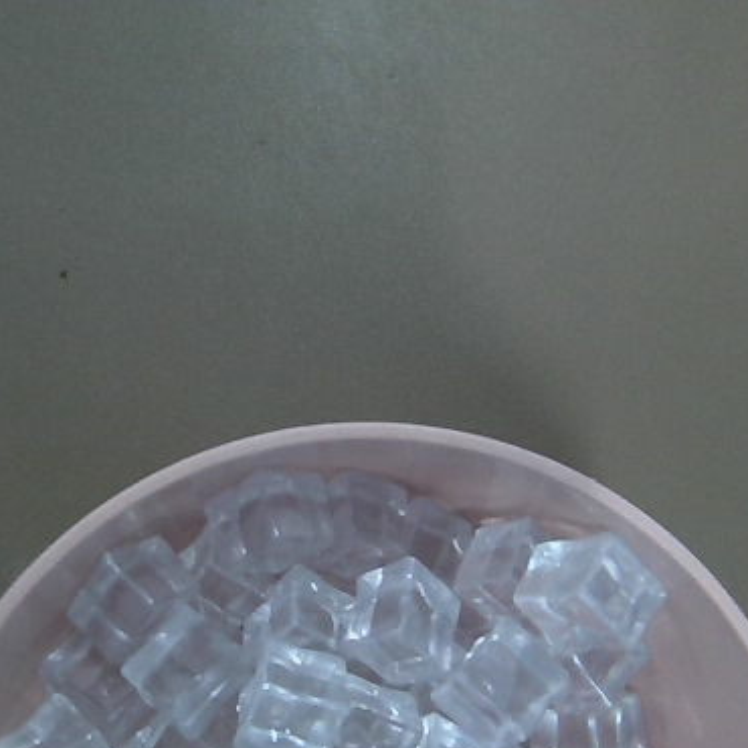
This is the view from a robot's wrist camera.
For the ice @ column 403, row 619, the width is 1.1 in.
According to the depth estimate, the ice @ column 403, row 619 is 9.4 in from the camera.
